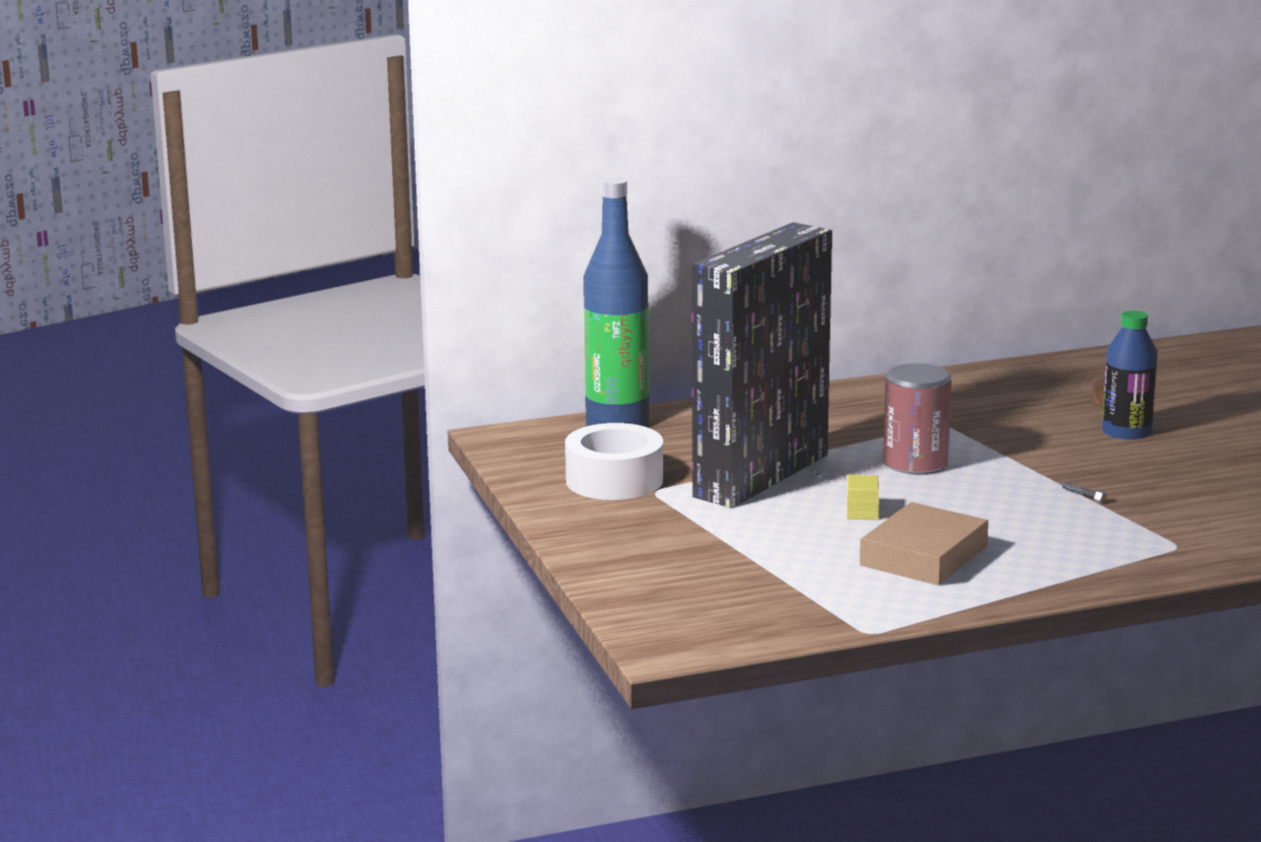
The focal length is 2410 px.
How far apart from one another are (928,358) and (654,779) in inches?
26.06

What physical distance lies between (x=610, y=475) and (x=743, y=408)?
0.551ft

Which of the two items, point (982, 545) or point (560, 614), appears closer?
point (982, 545)

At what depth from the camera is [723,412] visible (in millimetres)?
2606

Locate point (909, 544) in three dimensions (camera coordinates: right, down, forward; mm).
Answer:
(286, 127, 2472)

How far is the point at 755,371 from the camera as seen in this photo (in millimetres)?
2618

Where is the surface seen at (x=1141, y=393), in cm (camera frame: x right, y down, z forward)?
(59.3, -3.1, 280.0)

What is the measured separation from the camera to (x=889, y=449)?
8.962 feet

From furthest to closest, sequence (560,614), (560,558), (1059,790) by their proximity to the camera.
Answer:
(1059,790) > (560,614) > (560,558)

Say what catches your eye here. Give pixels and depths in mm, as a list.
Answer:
- box (760, 362): 2622 mm
- block (862, 497): 2600 mm

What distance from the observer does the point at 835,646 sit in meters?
2.329

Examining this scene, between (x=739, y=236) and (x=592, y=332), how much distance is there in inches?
10.22

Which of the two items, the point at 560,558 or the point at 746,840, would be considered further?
the point at 746,840

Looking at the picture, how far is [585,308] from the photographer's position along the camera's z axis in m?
2.814

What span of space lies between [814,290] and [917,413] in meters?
0.181

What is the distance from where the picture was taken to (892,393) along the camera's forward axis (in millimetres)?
2706

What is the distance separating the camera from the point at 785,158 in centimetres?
294.0

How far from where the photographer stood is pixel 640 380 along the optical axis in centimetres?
283.5
